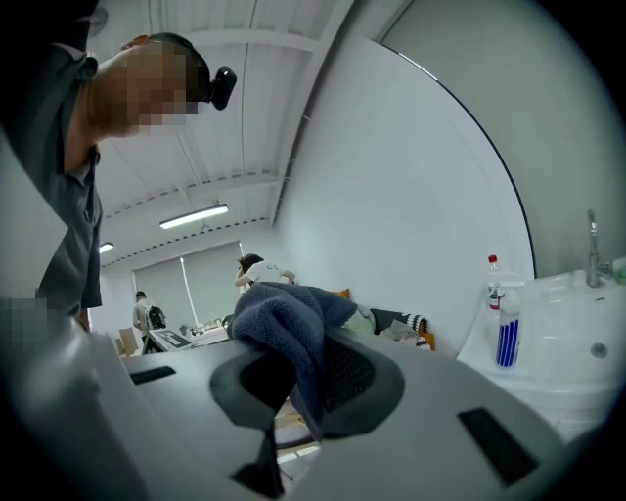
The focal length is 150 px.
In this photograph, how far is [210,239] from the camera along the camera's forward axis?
3.32 meters

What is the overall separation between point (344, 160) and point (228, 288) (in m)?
3.65

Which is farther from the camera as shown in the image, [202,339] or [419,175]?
[202,339]

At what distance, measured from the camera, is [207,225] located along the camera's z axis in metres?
3.01

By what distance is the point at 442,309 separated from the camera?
0.65 metres

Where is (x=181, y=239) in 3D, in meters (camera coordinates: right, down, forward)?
(-3.393, -0.342, 3.057)

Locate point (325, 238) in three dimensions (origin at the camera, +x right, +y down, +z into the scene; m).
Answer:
(0.137, -0.163, 1.682)

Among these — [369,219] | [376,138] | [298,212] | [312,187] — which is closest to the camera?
[376,138]

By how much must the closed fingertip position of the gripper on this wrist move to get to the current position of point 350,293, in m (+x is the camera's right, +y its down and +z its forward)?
(0.394, 0.368, 1.371)

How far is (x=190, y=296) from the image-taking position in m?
2.98

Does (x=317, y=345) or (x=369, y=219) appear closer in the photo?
(x=317, y=345)

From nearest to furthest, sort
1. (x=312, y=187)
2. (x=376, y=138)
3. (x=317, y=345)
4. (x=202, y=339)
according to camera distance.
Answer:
(x=317, y=345)
(x=376, y=138)
(x=312, y=187)
(x=202, y=339)

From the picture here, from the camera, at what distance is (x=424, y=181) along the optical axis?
609 mm

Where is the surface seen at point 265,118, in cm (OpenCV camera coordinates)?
(-52.9, -148.3, 126.6)

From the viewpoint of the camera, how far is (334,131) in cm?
106.3

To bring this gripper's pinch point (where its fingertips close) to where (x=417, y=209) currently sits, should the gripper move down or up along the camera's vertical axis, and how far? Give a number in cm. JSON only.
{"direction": "up", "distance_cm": 28.6}

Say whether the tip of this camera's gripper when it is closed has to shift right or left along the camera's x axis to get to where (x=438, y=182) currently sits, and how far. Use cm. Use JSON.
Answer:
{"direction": "right", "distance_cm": 60.9}

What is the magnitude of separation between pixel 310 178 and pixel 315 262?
1123 mm

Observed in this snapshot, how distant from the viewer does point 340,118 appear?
37.18 inches

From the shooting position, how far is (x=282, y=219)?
3.10 meters

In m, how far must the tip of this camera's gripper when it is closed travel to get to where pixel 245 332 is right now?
0.04

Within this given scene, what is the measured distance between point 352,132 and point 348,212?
638mm

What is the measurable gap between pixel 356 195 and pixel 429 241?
637 mm

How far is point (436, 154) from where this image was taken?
501 mm

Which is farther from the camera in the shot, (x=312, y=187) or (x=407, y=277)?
(x=312, y=187)

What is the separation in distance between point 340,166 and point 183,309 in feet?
14.56

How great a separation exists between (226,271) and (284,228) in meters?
1.85
